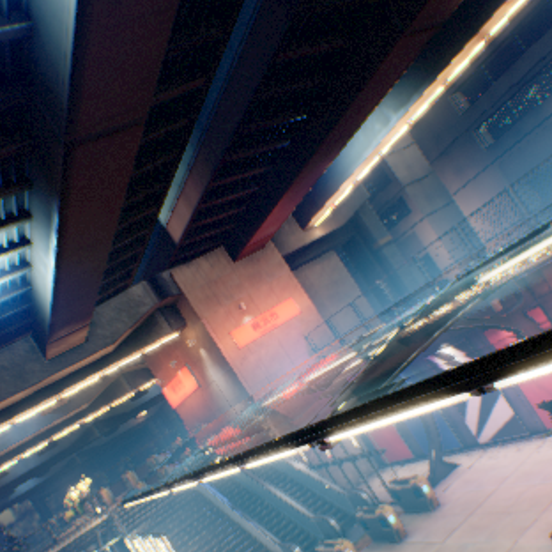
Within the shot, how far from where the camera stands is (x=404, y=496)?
2093 centimetres

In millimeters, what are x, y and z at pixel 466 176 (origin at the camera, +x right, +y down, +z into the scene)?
(14042, -6979, 44202)

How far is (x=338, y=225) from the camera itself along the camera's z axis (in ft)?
119

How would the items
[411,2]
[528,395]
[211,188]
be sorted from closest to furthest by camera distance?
[411,2]
[528,395]
[211,188]

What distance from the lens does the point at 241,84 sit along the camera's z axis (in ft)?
64.9

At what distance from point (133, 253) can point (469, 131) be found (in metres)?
27.9

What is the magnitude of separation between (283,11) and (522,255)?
1281cm

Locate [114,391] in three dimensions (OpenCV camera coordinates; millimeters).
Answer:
(-12317, 8967, 41694)

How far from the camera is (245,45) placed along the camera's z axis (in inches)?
745

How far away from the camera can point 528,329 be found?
58.3 ft

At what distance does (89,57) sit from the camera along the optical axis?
424 inches

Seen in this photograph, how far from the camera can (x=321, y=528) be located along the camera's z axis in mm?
23100

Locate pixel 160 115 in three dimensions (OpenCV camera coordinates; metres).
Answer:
(-3.44, -4.53, 17.53)

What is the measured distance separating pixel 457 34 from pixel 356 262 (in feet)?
59.1

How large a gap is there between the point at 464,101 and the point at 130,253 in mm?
29165

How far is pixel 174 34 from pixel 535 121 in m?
31.0

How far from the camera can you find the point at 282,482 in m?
27.7

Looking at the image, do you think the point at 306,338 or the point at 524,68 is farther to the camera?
the point at 524,68

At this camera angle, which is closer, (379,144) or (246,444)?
(379,144)

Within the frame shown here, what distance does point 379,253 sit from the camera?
124 ft

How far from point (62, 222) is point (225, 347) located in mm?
15375

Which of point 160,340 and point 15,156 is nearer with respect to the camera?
point 15,156

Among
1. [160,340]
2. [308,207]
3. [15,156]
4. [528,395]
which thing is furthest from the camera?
[308,207]
